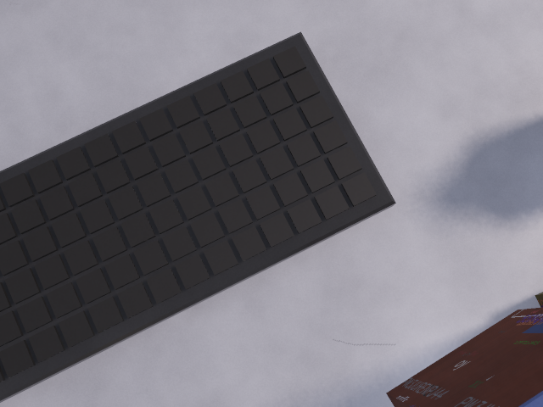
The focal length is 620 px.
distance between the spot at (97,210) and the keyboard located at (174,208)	5 cm
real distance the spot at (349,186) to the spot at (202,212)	9 cm
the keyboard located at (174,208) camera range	38 cm
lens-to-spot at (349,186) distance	38 cm
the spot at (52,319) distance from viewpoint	37 cm
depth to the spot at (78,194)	38 cm
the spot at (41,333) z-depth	36 cm
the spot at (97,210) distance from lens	38 cm
